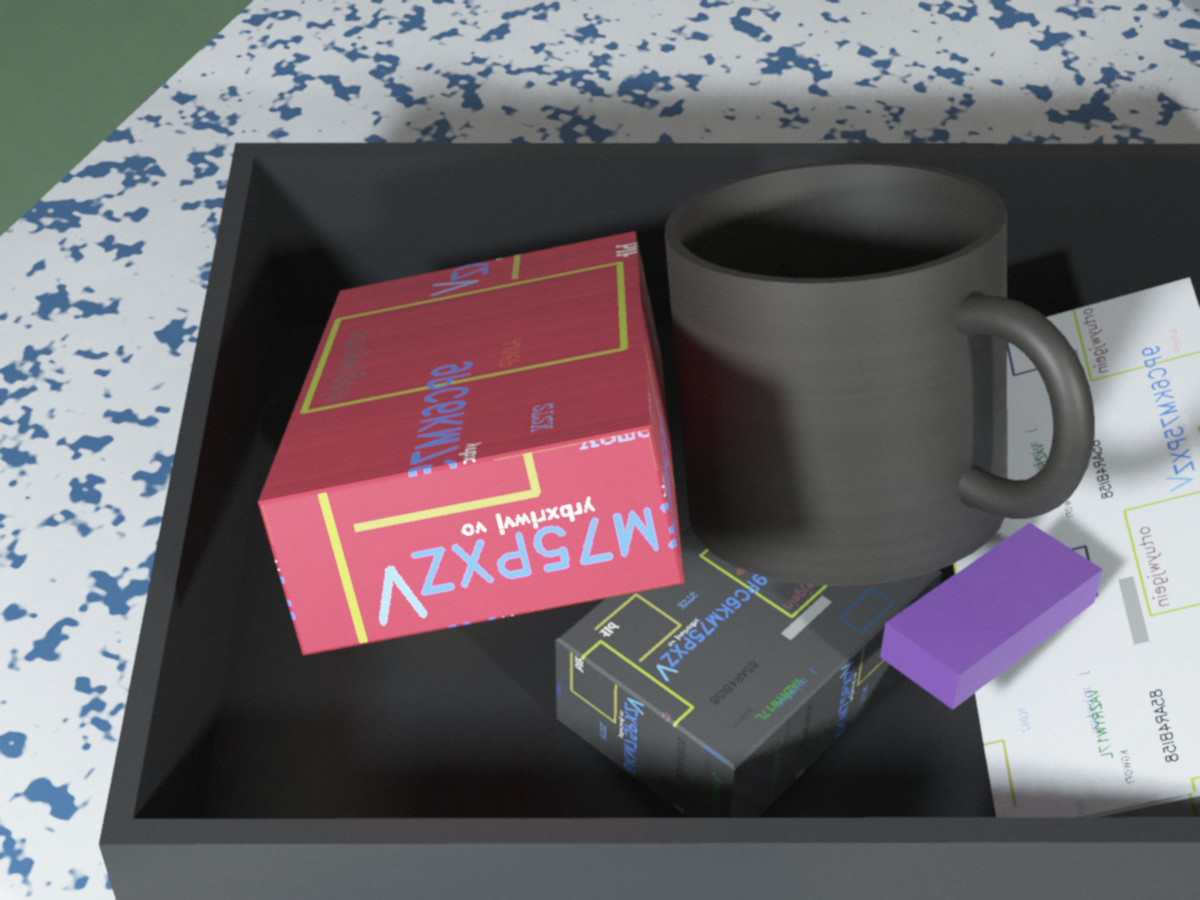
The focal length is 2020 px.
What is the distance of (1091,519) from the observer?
0.561 meters

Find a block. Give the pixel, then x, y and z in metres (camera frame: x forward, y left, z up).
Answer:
[990, 614], at (0.520, -0.100, -0.042)

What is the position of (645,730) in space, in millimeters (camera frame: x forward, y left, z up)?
(539, -12, -75)

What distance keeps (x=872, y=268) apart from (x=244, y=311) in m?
0.191

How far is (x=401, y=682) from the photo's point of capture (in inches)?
22.89

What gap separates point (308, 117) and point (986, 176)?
27.1cm

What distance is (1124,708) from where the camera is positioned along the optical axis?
1.696 ft

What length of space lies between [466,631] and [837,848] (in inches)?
6.56

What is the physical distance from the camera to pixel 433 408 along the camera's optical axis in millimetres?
492

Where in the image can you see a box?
(726, 678)

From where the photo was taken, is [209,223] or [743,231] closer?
[743,231]

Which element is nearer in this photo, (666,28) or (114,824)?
(114,824)

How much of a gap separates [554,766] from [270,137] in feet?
1.017

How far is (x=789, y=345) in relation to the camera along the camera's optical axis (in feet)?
1.635

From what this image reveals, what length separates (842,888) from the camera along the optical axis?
1.555 feet

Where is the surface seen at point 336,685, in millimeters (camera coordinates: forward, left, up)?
(581, 76, -68)

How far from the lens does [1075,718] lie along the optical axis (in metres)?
0.520

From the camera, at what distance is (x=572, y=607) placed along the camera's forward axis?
1.972ft
